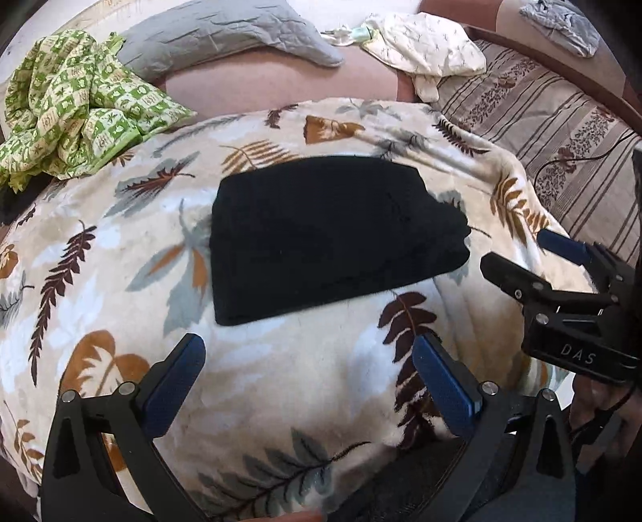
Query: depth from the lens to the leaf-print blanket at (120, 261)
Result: about 8.1 inches
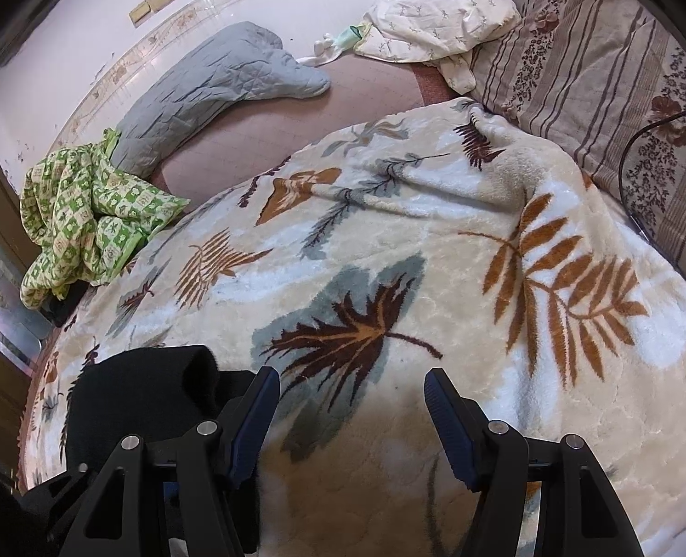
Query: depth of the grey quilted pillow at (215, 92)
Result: about 17.4 inches
